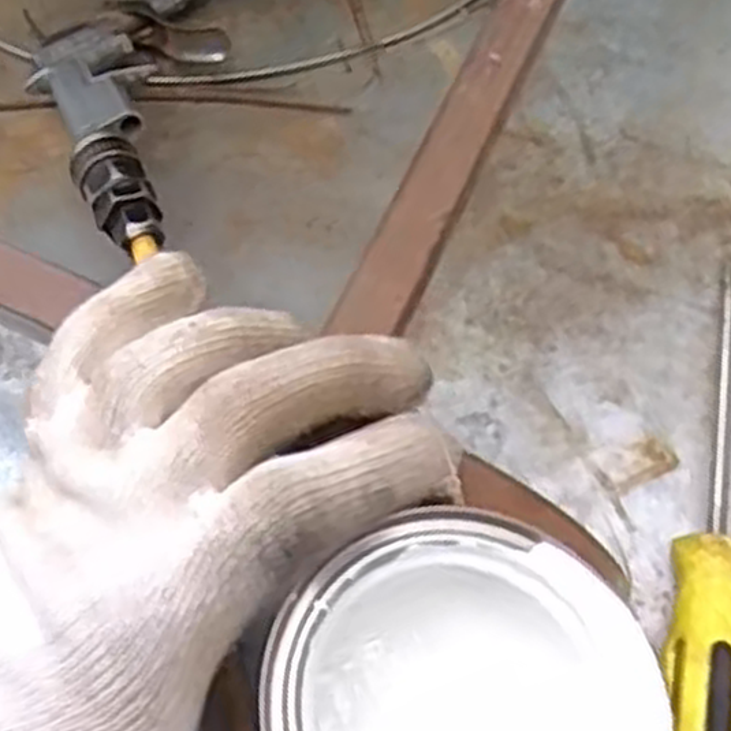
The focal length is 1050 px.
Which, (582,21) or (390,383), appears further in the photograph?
(582,21)

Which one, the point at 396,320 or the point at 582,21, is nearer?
the point at 396,320

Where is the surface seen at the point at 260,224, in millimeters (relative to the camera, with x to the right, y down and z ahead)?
(-43, -57, 420)

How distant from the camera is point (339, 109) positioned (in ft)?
1.466

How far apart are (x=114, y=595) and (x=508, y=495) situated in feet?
0.358

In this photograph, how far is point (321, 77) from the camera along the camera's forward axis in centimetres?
45.3

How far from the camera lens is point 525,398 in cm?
39.2

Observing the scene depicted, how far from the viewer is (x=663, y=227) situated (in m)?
0.424

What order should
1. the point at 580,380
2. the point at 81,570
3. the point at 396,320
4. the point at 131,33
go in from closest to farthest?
the point at 81,570, the point at 396,320, the point at 580,380, the point at 131,33

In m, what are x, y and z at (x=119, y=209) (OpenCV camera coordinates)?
(-0.078, -0.050, 0.324)

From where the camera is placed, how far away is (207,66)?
443mm

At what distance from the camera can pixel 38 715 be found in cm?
24.9

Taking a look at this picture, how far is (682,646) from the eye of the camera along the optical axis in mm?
331

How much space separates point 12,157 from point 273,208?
0.115m

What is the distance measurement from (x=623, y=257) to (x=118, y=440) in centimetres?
22.8

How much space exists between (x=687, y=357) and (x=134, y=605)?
0.772ft

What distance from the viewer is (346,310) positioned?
31.2 centimetres

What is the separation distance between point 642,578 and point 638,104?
20.1 centimetres

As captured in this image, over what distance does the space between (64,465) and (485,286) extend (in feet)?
0.632

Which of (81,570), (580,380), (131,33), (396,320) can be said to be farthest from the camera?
(131,33)

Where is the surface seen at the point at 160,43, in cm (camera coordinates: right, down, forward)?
(-9.0, -14.1, 44.0)

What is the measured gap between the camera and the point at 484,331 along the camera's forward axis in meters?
0.403
